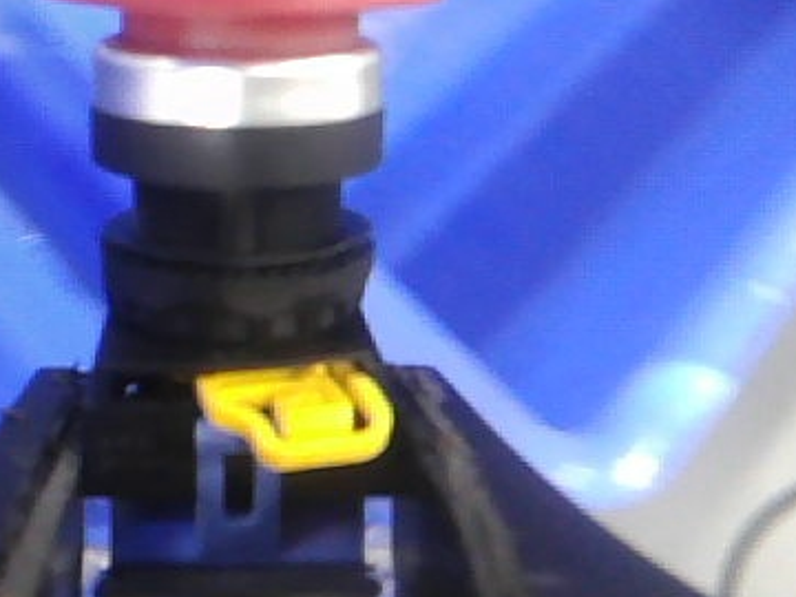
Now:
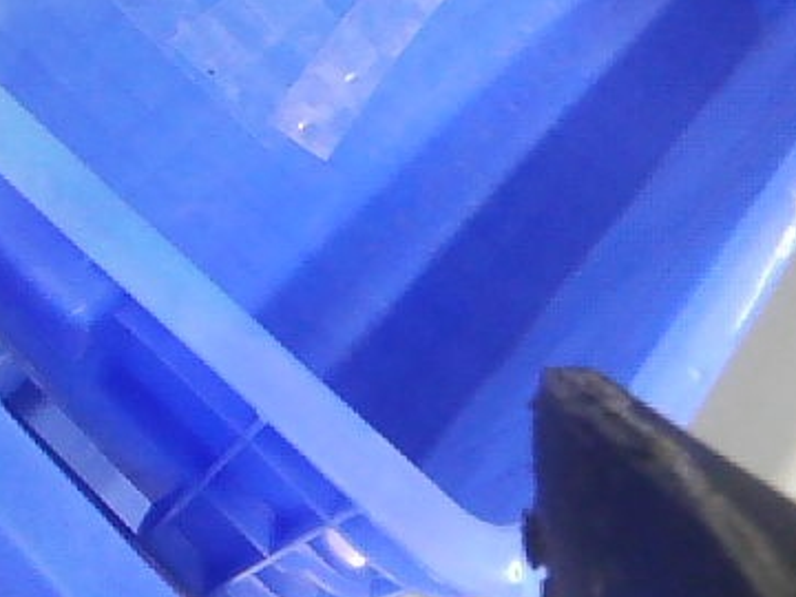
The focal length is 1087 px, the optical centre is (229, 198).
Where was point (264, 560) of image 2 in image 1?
hidden
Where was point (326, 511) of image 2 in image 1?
hidden
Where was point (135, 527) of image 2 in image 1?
hidden
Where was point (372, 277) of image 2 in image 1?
[420, 196]
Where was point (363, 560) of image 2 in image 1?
hidden
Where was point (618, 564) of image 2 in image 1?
on the gripper
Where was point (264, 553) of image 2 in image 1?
hidden
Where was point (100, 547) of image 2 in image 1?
hidden
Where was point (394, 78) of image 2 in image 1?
out of view
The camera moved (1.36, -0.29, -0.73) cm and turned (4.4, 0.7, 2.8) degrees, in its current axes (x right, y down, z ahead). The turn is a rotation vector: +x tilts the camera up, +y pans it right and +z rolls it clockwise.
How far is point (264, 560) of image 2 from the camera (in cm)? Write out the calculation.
In image 1: hidden, so can't triangulate
Depth: about 30.4 cm
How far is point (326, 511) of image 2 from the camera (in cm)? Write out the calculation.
In image 1: hidden, so can't triangulate
Depth: about 25.0 cm
